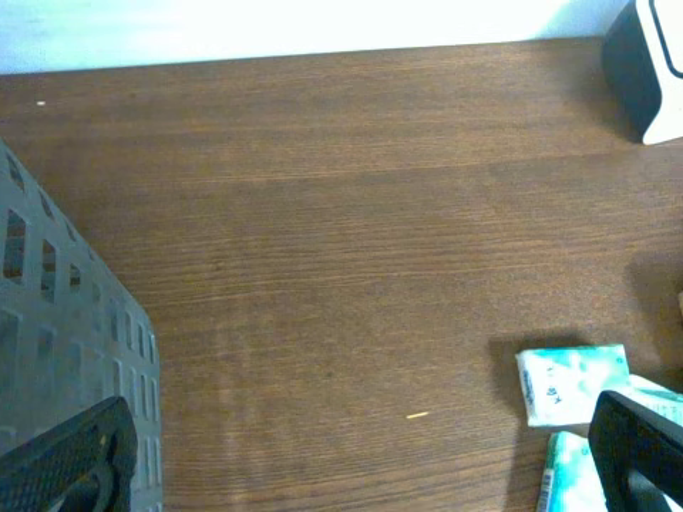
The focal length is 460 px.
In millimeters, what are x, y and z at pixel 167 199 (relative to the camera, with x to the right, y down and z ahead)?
(-155, -50, 421)

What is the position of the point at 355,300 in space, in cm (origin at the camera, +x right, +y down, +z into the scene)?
(1.2, 3.7, 38.3)

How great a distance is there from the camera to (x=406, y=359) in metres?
0.363

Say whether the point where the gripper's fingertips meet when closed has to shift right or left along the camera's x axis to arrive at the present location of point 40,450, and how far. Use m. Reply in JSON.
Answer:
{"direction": "left", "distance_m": 0.051}

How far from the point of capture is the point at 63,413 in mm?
180

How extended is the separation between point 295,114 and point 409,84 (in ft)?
0.394

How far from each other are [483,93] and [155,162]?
12.85 inches

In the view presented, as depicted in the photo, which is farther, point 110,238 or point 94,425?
point 110,238

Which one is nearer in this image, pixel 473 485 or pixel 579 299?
pixel 473 485

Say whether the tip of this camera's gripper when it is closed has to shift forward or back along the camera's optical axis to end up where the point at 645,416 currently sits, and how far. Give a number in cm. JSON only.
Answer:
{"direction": "back", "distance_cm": 1.8}

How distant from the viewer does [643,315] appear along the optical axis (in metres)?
0.373

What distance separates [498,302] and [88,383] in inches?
11.72

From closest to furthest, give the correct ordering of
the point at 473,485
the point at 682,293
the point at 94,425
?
the point at 94,425
the point at 473,485
the point at 682,293

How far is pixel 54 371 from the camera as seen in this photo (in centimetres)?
17.9

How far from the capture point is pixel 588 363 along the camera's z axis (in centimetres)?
34.0

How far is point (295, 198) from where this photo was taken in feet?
1.376

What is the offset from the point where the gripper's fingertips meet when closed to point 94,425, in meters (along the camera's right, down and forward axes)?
(-0.049, -0.003, -0.010)

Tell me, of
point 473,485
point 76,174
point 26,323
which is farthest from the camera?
point 76,174

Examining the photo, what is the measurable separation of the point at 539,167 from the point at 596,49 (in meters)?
0.173

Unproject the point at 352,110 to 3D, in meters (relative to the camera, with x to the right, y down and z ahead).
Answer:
(0.011, -0.144, 0.456)

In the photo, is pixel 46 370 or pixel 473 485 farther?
pixel 473 485

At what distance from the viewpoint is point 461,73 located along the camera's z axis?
47.2 cm

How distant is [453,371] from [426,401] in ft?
0.105

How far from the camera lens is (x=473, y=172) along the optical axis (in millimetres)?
427

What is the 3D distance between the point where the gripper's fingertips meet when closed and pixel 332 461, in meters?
0.267

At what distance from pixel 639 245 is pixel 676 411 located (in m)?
0.148

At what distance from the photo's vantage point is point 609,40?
1.441 ft
